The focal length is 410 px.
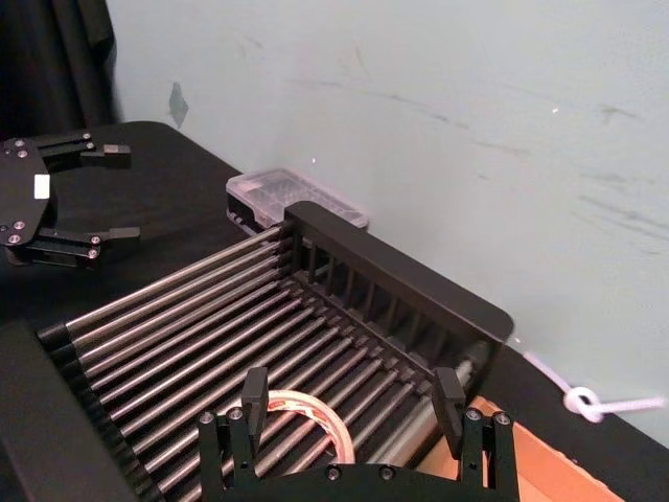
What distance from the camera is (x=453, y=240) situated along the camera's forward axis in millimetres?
387

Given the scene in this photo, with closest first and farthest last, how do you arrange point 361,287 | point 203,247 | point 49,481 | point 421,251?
1. point 49,481
2. point 361,287
3. point 421,251
4. point 203,247

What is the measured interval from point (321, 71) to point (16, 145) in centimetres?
27.8

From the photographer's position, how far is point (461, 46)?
0.313m

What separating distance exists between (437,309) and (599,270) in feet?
0.410

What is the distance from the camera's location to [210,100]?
2.013ft

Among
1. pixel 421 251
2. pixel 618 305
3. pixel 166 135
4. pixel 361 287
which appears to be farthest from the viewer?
pixel 166 135

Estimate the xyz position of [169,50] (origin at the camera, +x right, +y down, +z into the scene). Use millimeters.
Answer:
(-265, -328, 649)

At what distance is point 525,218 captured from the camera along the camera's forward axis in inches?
12.84

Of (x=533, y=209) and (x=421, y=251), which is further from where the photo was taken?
(x=421, y=251)

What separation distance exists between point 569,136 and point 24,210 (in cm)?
36.2

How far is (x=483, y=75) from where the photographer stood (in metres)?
0.309

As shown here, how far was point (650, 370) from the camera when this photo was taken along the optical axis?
0.299m

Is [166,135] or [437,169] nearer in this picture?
[437,169]

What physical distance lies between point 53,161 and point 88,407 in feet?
0.574

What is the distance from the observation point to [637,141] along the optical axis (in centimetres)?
25.5

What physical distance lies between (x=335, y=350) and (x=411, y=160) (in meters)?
0.189

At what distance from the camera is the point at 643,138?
9.93 inches

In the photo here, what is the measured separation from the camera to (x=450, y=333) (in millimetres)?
297

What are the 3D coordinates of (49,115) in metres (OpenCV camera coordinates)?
(-0.571, -0.281, 0.810)

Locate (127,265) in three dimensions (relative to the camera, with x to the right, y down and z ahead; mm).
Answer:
(-217, 8, 422)

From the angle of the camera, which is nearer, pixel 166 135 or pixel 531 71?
pixel 531 71

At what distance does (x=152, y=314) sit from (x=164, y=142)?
1.508ft
